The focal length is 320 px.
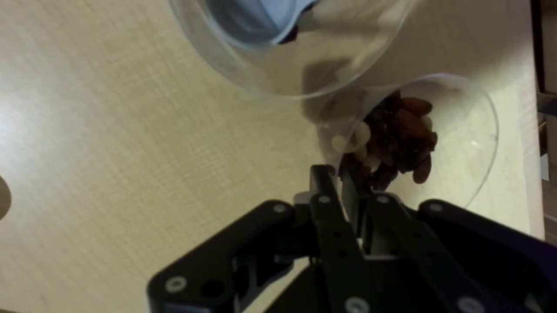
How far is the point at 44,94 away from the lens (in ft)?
0.519

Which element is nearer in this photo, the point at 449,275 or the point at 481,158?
the point at 449,275

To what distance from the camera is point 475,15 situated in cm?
20.4

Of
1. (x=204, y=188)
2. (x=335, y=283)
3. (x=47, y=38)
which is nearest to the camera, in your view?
(x=335, y=283)

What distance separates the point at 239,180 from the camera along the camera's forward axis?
20.7 cm

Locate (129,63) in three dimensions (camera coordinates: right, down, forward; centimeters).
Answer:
(-7.7, -4.8, 16.2)

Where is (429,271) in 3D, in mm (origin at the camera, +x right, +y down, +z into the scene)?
(38, 29, 82)

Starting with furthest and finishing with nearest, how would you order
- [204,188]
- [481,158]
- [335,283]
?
[204,188]
[481,158]
[335,283]

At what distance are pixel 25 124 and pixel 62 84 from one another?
0.093 feet

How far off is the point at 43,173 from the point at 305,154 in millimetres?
150

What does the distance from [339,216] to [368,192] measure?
0.106 feet

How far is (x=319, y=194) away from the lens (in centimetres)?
13.4

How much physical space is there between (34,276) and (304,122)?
19.1 centimetres

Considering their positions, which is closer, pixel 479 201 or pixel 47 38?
pixel 47 38

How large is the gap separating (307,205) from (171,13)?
115 millimetres

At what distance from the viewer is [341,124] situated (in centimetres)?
17.3

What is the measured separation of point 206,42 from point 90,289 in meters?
0.176

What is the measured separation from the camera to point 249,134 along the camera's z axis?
195mm

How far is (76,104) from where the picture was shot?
0.163 metres

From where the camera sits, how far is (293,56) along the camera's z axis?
18.4 cm

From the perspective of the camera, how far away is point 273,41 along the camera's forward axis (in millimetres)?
144

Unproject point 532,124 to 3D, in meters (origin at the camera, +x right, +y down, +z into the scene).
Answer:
(0.201, -0.027, 0.255)

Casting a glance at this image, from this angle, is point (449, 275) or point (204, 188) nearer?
point (449, 275)
